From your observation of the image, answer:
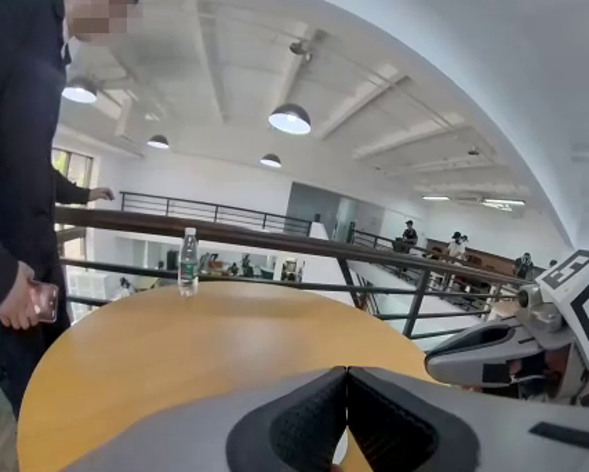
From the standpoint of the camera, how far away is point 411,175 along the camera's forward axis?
19.999 feet

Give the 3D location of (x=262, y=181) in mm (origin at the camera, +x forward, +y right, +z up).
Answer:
(6376, -974, 1637)

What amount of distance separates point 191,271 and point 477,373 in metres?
0.780

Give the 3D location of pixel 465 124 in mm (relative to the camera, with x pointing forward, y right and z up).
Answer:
(2921, 3079, 2282)

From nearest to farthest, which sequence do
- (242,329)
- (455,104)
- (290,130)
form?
(242,329)
(455,104)
(290,130)

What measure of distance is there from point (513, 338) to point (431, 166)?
6449 millimetres

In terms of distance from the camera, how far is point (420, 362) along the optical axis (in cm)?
44.3

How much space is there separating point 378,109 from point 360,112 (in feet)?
1.518

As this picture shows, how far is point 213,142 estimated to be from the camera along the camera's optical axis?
598.9 centimetres

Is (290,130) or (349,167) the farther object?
(349,167)

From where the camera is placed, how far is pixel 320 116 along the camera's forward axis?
5060 millimetres

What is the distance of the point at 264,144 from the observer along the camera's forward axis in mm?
6189

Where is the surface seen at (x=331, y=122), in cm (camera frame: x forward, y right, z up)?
(512.5, 85.3, 299.7)

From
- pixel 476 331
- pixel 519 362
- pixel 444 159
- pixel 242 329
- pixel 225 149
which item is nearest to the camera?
pixel 519 362

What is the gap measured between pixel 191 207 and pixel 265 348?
21.479ft

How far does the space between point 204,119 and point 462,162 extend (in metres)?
7.049

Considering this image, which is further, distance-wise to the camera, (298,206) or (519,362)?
(298,206)

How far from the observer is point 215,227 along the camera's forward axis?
0.888m

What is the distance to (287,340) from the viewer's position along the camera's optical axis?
0.525m

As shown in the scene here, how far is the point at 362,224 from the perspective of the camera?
258.80 inches

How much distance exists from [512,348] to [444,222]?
739.1 cm

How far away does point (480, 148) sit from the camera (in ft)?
10.713

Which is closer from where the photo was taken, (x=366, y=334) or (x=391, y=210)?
(x=366, y=334)
